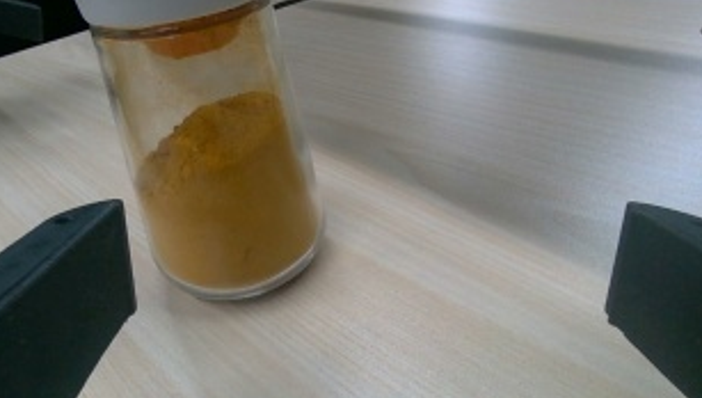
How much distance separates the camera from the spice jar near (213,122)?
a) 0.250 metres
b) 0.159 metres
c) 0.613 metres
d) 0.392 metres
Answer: b) 0.159 metres
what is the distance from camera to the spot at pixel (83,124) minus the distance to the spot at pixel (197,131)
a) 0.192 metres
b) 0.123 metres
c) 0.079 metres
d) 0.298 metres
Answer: a) 0.192 metres
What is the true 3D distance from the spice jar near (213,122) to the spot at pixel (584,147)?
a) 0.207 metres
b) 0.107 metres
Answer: a) 0.207 metres
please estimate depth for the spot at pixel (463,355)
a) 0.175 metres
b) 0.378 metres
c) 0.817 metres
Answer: a) 0.175 metres
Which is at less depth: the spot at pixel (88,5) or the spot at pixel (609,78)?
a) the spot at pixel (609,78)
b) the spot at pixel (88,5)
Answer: b) the spot at pixel (88,5)
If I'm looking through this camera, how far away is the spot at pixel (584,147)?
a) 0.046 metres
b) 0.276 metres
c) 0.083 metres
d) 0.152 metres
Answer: b) 0.276 metres
